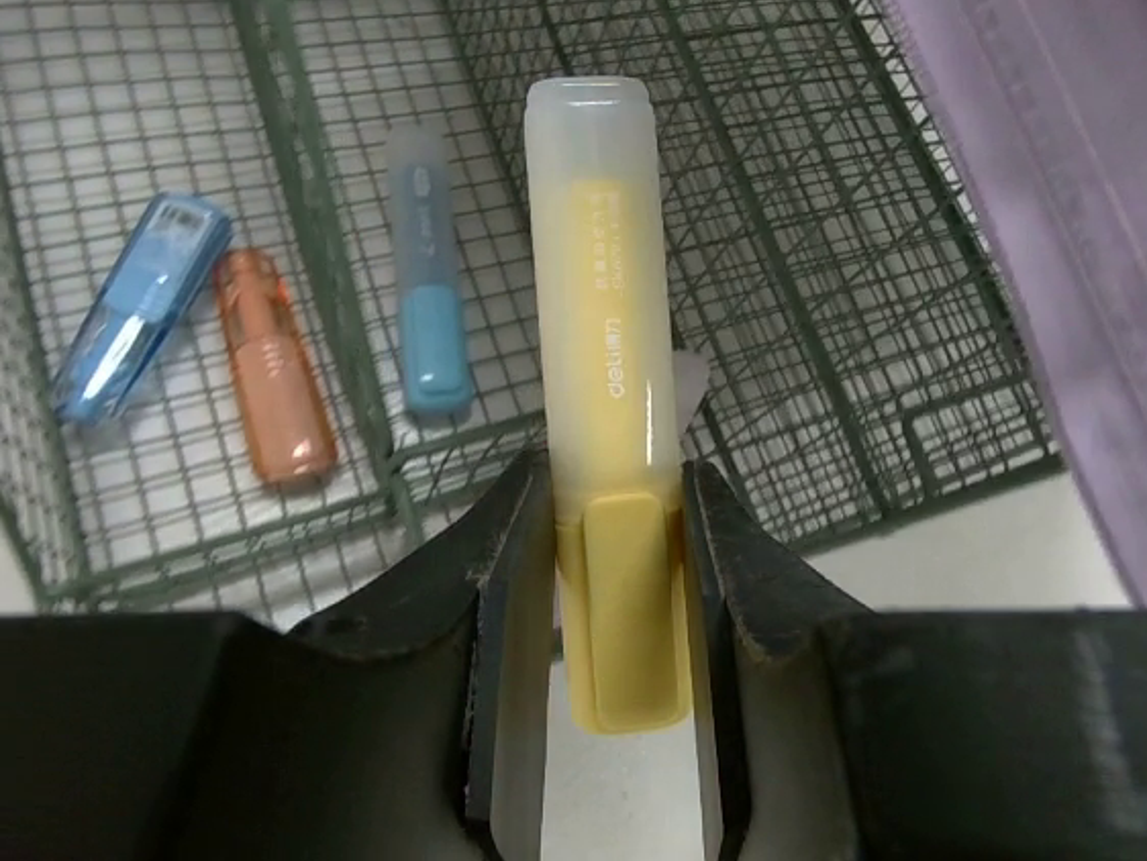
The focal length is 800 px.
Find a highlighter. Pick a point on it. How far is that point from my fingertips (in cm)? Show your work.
Where the fingertips would meet: pixel (627, 474), depth ≈ 14.9 cm
Highlighter: pixel (592, 358), depth ≈ 14.0 cm
Ahead = object depth - fingertip depth = 14.0 - 14.9 = -0.9 cm
Right of the fingertips ≈ -0.6 cm
Down from the fingertips ≈ -2.1 cm
Distance = sqrt(ahead^2 + right^2 + down^2) = sqrt((-0.9)^2 + (-0.6)^2 + (-2.1)^2) = 2.4 cm
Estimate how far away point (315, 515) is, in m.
0.26
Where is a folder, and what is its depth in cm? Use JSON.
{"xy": [1062, 233], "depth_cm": 8.5}
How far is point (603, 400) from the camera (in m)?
0.14
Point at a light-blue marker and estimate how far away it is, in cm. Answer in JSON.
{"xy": [431, 302], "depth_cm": 28.9}
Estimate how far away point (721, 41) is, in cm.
39.9
